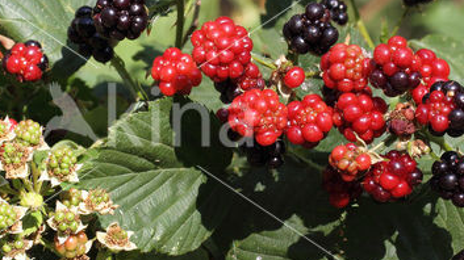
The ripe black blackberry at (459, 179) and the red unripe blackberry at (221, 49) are 81 mm apart.
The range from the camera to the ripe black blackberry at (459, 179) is 344 mm.
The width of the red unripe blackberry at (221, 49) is 18 mm.
